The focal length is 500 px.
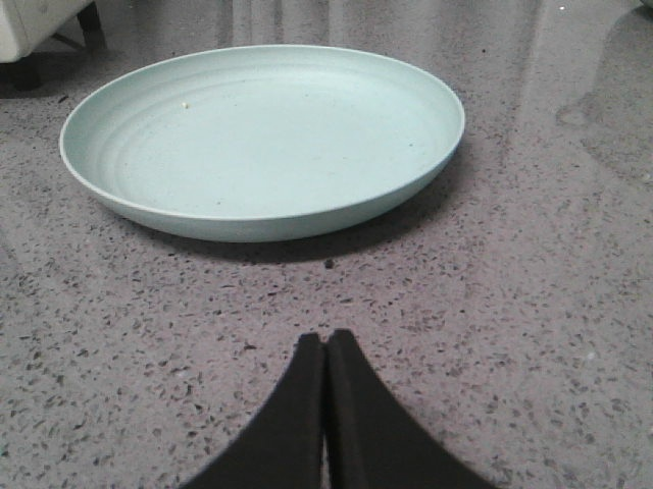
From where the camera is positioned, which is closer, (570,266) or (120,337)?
(120,337)

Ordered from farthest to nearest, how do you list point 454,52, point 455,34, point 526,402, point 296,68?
point 455,34 → point 454,52 → point 296,68 → point 526,402

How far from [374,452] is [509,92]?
12.75 inches

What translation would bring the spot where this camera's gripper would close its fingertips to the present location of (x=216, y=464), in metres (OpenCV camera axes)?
(-0.016, -0.001, -0.050)

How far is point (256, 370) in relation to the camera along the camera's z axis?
0.534 feet

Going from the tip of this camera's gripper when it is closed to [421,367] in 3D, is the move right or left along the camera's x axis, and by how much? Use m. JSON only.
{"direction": "right", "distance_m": 0.029}

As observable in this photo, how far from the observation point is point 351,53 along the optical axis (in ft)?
1.076

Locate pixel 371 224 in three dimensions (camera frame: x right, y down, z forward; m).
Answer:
(0.019, -0.004, 0.224)

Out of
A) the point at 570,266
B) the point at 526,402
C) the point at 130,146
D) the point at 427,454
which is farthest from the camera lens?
the point at 130,146

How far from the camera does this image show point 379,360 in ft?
0.542

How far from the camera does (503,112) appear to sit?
317 millimetres

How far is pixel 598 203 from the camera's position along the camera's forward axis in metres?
0.235

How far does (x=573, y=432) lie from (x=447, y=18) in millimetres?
437

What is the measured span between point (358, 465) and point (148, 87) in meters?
0.290

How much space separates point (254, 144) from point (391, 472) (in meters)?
0.234

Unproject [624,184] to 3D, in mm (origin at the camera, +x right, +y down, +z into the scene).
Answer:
(145, -24, 248)

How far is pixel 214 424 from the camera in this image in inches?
5.81

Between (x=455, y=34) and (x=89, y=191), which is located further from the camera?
(x=455, y=34)

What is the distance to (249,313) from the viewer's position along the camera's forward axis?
18.2cm

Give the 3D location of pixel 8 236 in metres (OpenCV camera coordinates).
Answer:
(-0.140, 0.001, 0.220)

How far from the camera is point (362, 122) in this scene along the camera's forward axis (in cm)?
29.6

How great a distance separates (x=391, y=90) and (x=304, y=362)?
0.806 ft

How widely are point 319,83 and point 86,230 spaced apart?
0.587 ft

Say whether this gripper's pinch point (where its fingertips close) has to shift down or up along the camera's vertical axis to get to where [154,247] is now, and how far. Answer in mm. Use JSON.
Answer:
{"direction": "up", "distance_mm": 26}

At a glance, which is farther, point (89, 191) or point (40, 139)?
point (40, 139)

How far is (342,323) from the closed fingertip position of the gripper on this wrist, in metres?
0.061

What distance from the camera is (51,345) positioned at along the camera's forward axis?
171 mm
